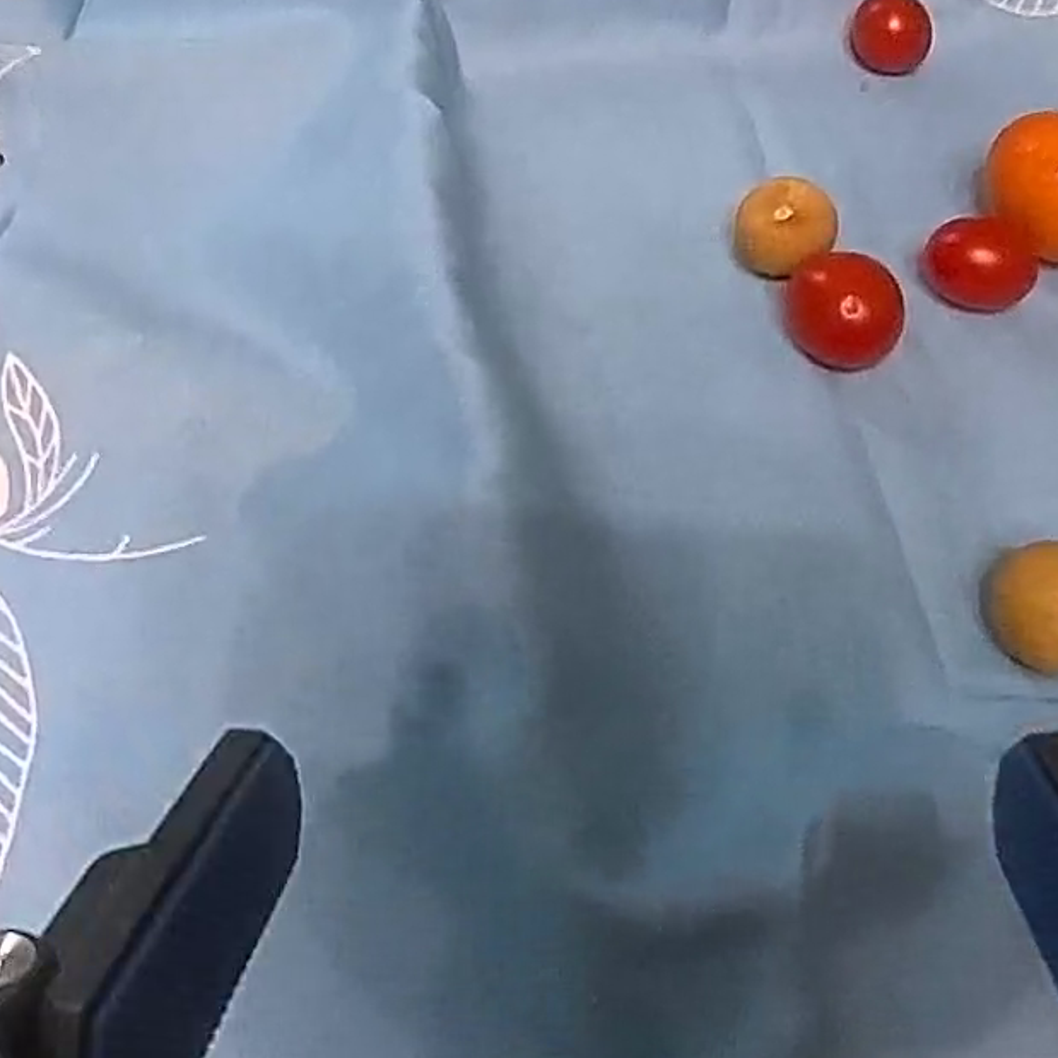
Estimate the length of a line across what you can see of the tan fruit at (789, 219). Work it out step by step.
Physical span ~ 2.9 cm
Edges: (735, 255), (828, 195)
Span in the image = sqrt((828 - 735)**2 + (255 - 195)**2) = 111 px
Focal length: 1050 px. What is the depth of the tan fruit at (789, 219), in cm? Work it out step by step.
Depth = focal length * physical span / span in the image = 1050 * 2.9 / 111 = 27.4 cm
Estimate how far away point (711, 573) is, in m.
0.218
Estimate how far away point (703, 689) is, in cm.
20.2
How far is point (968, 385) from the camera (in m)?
0.256
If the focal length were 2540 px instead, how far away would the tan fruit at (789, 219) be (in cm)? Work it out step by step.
Depth = focal length * physical span / span in the image = 2540 * 2.9 / 111 = 66.4 cm
